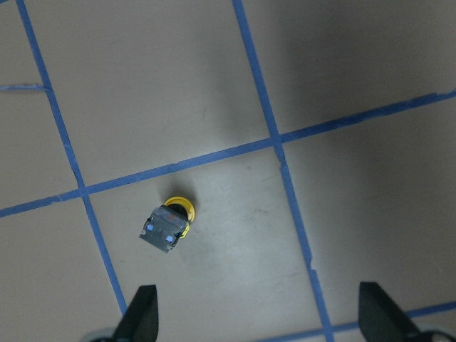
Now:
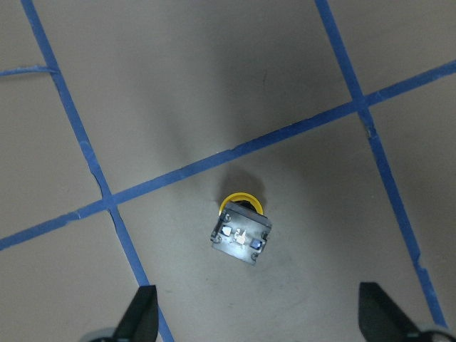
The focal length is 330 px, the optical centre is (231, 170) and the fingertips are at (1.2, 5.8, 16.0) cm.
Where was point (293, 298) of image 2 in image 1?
[213, 278]
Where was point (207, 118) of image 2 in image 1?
[159, 138]
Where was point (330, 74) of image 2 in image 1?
[255, 115]
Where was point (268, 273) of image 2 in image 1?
[196, 257]
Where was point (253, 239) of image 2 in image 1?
[168, 235]
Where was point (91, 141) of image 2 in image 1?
[72, 145]
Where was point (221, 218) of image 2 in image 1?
[149, 218]
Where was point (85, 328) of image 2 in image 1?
[61, 280]
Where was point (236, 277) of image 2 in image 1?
[171, 258]
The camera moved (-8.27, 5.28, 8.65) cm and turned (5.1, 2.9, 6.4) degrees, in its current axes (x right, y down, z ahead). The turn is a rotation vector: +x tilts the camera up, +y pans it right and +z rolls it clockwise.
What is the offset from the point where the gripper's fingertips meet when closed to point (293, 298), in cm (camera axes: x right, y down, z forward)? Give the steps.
Match in image 1: (213, 278)
Lens distortion: small
With the camera's turn undone = (213, 278) rotated by (-5.1, -2.9, -6.4) degrees = (210, 314)
Shift in x = 210 - 293 = -83 px
Pixels from centre = 210 - 231 = -21 px
Depth = (focal length × move right - pixels from centre × move ahead) / shift = (330 × (-8.27) - (-21) × 8.65) / (-83) = (-2729.1 - (-181.65)) / (-83) = -2547.45 / (-83) = 30.7 cm
Right of the camera = (x - centre x) × depth / focal length = (293 - 231) × 30.7 / 330 = 5.8 cm
Down from the camera = (y - centre y) × depth / focal length = (298 - 170) × 30.7 / 330 = 11.9 cm
Offset = (right, down, depth) - fingertips = (5.8, 11.9, 30.7) - (1.2, 5.8, 16.0) = (4.6, 6.1, 14.7) cm
Would the fingertips close on that exact spot? no
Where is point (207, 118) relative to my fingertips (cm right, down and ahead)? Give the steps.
Match in image 1: (159, 138)
Lens distortion: small
With the camera's turn undone = (159, 138) rotated by (-5.1, -2.9, -6.4) degrees = (140, 176)
Shift in x = 140 - 207 = -67 px
Pixels from centre = 140 - 231 = -91 px
Depth = (focal length × move right - pixels from centre × move ahead) / shift = (330 × (-8.27) - (-91) × 8.65) / (-67) = (-2729.1 - (-787.15)) / (-67) = -1941.95 / (-67) = 29.0 cm
Right of the camera = (x - centre x) × depth / focal length = (207 - 231) × 29.0 / 330 = -2.1 cm
Down from the camera = (y - centre y) × depth / focal length = (118 - 170) × 29.0 / 330 = -4.6 cm
Offset = (right, down, depth) - fingertips = (-2.1, -4.6, 29.0) - (1.2, 5.8, 16.0) = (-3.3, -10.4, 13.0) cm
Would the fingertips close on that exact spot? no
